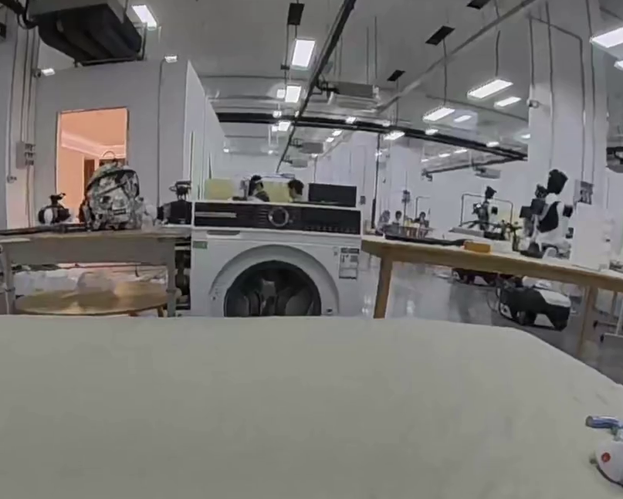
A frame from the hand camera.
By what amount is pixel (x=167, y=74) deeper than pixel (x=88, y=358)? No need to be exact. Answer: 5.4 m
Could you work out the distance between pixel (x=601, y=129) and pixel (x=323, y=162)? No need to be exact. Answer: 4.8 m
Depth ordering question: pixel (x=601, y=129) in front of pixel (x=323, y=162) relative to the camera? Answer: yes
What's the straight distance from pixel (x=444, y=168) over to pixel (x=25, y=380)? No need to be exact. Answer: 8.2 m
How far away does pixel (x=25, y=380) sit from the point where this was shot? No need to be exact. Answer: 0.5 m
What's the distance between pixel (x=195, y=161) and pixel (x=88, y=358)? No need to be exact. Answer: 6.8 m
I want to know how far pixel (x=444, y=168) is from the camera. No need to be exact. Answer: 8.0 m
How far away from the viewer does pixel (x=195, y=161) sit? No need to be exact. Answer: 7.1 m
